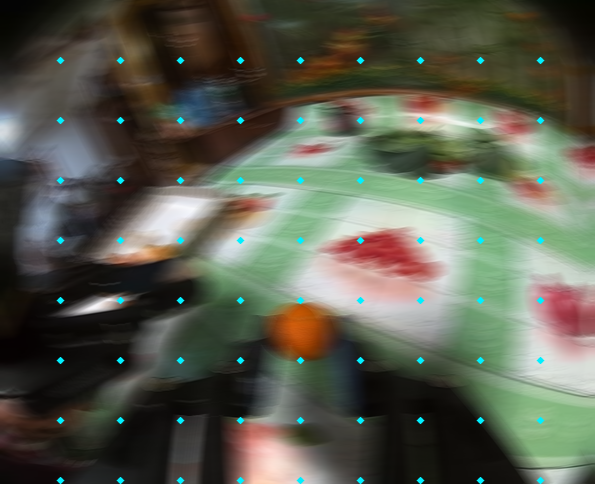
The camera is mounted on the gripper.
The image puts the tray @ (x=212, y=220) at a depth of 258 mm.
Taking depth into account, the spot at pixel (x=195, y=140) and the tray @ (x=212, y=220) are 1984 mm apart.
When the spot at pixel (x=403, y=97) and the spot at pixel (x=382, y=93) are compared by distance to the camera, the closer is the spot at pixel (x=403, y=97).
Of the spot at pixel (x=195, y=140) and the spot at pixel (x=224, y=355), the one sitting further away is the spot at pixel (x=195, y=140).
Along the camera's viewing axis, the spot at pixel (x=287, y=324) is 110 mm out.
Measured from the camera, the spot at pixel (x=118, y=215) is 2370 mm away.
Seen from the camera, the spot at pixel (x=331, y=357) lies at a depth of 143 mm.
